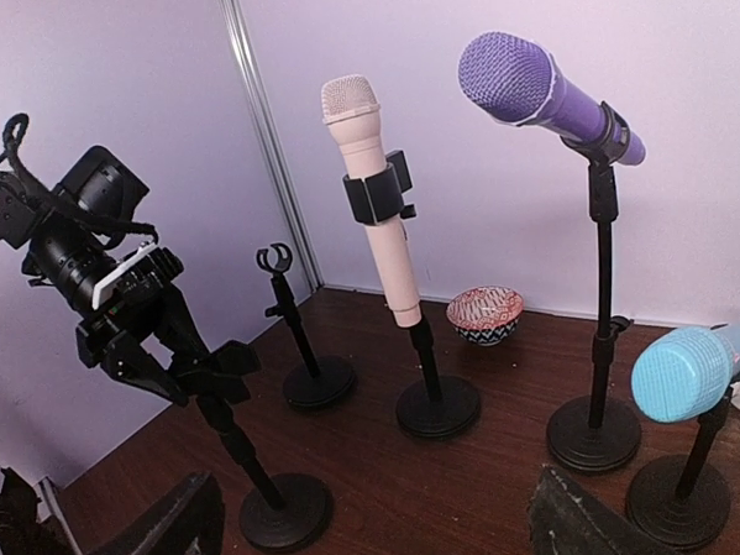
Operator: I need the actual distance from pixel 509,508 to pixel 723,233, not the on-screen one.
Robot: I'd say 46.6 cm.
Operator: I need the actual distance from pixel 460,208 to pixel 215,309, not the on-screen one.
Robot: I'd say 50.5 cm.
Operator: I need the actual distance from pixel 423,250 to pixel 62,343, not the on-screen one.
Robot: I'd say 66.6 cm.
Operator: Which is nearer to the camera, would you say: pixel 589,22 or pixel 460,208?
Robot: Pixel 589,22 is closer.
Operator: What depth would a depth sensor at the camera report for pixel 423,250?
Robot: 78.0 cm.
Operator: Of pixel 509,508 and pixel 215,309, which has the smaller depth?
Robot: pixel 509,508
